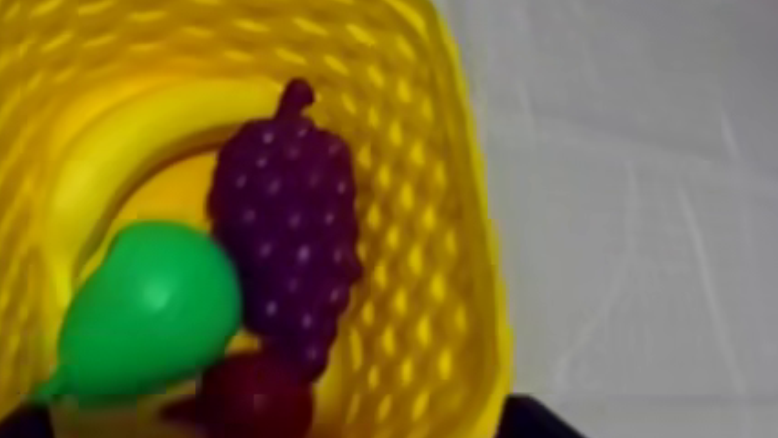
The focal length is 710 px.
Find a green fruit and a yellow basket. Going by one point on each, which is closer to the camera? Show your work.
Green fruit: at (152, 314), depth ≈ 23.6 cm
Yellow basket: at (119, 6), depth ≈ 26.9 cm
Depths: 23.6 < 26.9
Closer: green fruit
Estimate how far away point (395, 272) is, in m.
0.293
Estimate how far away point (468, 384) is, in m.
0.235
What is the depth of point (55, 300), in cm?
26.7
